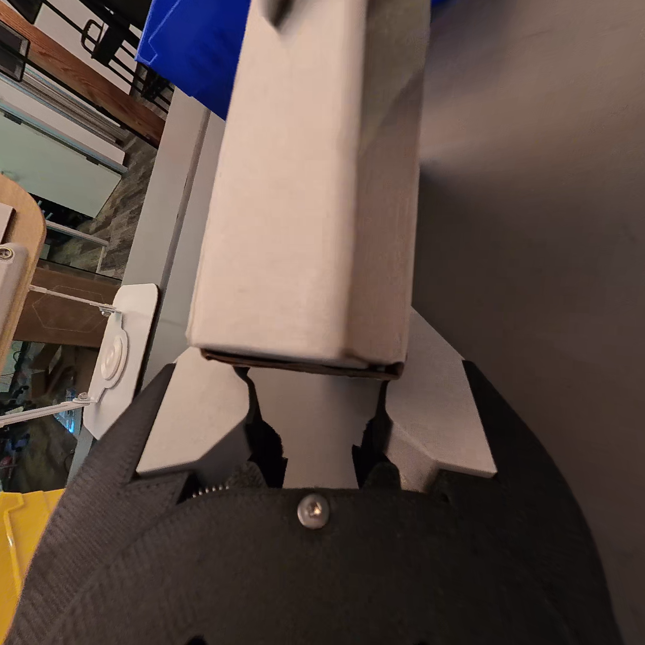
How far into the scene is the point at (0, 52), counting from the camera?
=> 146 centimetres
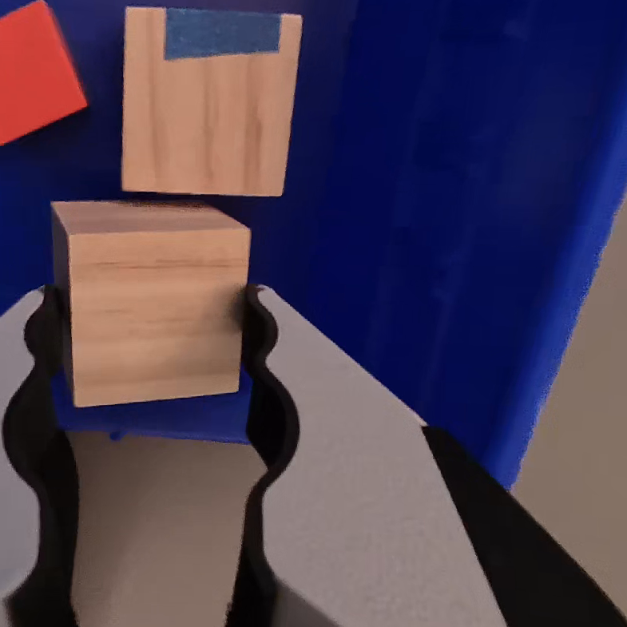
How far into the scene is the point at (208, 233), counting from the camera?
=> 13 centimetres
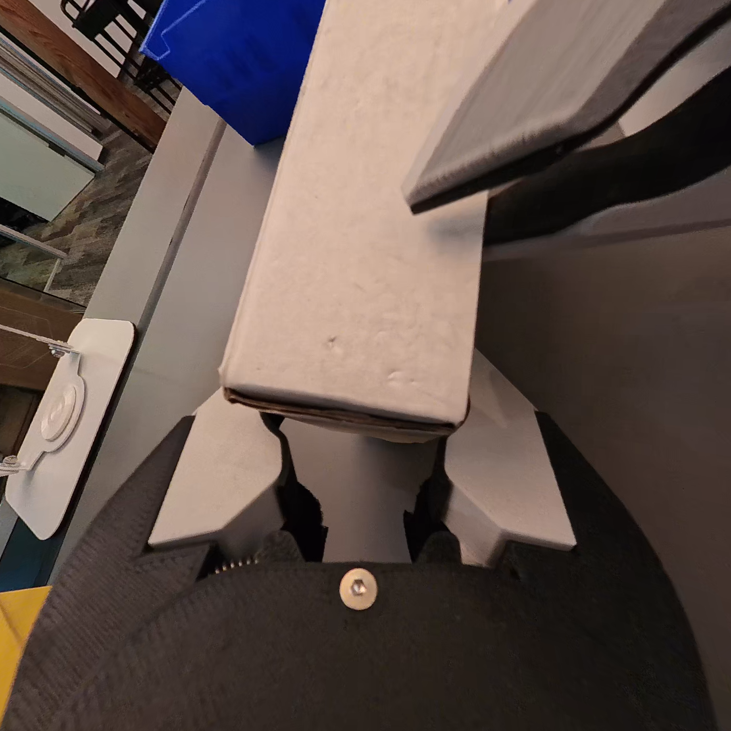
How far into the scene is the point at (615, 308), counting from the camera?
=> 14 centimetres
